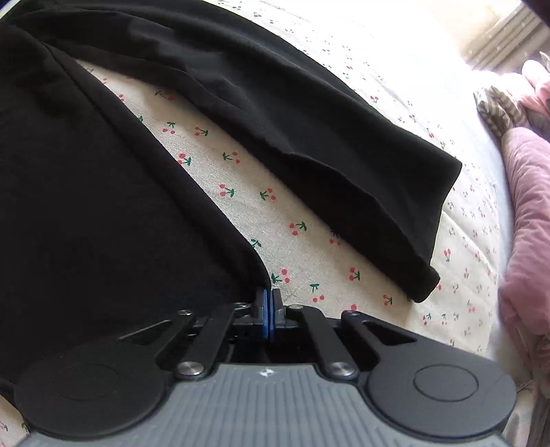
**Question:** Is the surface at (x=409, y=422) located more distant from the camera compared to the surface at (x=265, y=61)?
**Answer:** no

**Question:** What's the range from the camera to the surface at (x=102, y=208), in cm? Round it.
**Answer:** roughly 14 cm

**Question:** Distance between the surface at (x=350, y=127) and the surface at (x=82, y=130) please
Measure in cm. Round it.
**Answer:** roughly 23 cm

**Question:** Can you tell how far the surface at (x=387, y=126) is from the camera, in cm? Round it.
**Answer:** roughly 22 cm

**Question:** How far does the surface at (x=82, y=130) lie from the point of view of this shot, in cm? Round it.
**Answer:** roughly 14 cm

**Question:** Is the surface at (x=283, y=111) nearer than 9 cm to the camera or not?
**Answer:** no

